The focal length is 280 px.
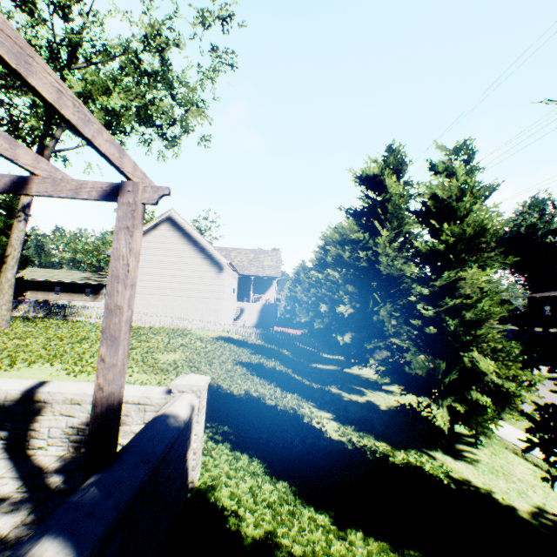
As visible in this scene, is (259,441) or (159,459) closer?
(159,459)

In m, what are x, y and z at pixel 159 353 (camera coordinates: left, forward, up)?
(5.29, 12.40, -3.35)

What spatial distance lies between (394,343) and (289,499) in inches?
410

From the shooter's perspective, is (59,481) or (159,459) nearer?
(159,459)

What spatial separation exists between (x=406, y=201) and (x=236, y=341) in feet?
43.5

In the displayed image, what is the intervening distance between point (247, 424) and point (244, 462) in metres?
1.71

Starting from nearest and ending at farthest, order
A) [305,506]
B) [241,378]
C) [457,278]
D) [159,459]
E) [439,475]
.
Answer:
[159,459] < [305,506] < [439,475] < [457,278] < [241,378]

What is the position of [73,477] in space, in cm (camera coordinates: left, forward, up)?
(233, 317, -226)

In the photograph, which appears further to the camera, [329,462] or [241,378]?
[241,378]

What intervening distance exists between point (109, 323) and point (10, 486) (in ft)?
8.16

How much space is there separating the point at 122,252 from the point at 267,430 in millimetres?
5991

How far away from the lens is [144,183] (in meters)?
2.52

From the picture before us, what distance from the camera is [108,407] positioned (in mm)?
2146

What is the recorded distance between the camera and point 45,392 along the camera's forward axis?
3.71 m

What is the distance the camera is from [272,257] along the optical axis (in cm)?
3912

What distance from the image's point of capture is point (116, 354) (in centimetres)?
219

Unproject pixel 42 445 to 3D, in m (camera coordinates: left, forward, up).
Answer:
(3.11, 3.66, -2.19)

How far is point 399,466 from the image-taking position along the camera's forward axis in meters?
6.39

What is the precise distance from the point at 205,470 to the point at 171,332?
51.6 feet

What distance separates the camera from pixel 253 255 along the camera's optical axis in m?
39.1

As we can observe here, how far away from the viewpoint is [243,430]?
21.3 ft

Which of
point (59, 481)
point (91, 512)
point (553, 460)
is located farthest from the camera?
point (553, 460)

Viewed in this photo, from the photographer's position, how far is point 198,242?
993 inches
